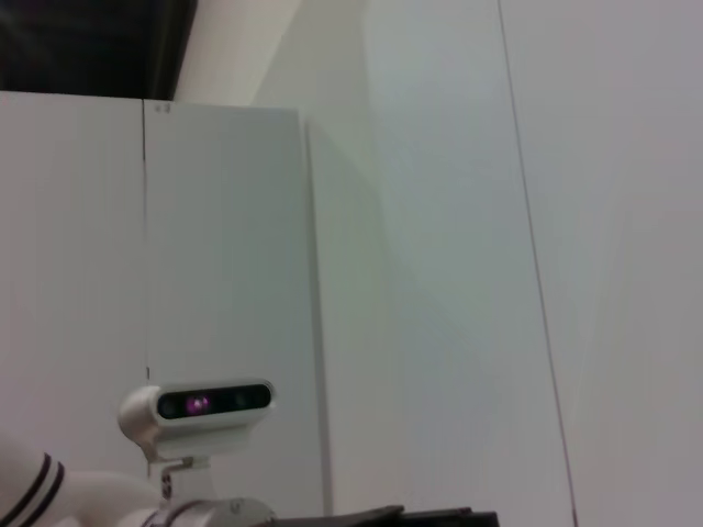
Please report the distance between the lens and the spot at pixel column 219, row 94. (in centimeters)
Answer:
about 275.9 centimeters
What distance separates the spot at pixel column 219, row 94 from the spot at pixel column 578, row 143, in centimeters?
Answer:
about 228.8 centimeters
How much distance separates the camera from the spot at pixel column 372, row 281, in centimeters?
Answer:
about 119.8 centimeters
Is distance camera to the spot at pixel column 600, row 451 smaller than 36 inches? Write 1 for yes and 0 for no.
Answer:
1
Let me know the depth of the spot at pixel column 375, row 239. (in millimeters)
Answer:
about 1192 millimeters
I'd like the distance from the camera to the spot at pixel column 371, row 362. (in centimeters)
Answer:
about 120.3 centimeters
